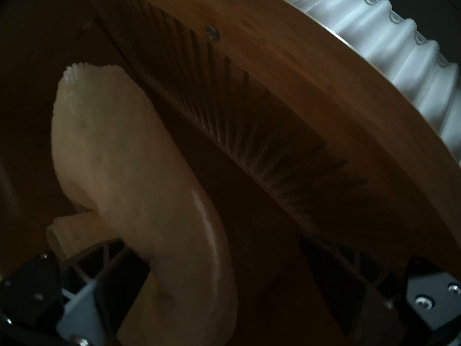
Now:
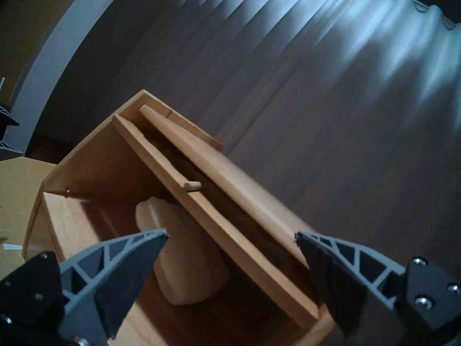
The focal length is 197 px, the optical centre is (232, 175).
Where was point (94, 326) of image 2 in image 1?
on the gripper
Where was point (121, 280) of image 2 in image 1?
on the gripper
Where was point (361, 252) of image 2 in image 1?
on the gripper
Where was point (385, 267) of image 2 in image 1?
on the gripper
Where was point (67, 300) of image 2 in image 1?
on the gripper
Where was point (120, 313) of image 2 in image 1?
on the gripper
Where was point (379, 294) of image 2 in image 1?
on the gripper
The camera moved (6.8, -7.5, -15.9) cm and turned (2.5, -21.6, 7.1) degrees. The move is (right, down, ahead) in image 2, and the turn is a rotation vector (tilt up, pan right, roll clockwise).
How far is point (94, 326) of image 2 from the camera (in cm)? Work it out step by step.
Same point in image 1: it moves with the camera, so can't triangulate
Depth by eye ≈ 5.4 cm
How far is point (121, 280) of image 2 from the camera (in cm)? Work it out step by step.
Same point in image 1: it moves with the camera, so can't triangulate
Depth by eye ≈ 7.1 cm
